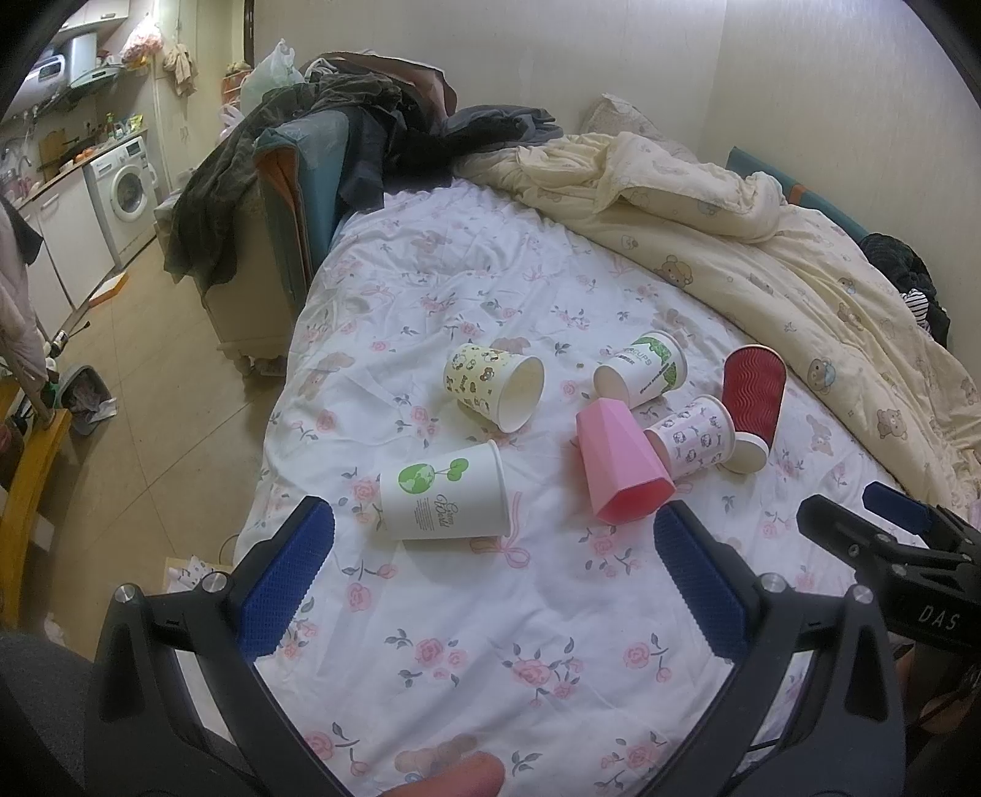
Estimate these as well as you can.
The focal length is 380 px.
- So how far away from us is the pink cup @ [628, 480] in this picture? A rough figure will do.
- The camera sees the pink cup @ [628, 480] at a depth of 26 cm.
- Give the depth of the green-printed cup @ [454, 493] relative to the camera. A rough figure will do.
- The picture puts the green-printed cup @ [454, 493] at a depth of 23 cm.
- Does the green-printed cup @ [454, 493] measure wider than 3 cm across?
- yep
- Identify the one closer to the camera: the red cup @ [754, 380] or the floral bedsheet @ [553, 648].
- Of the red cup @ [754, 380] and the floral bedsheet @ [553, 648], the one in front from the camera's view is the floral bedsheet.
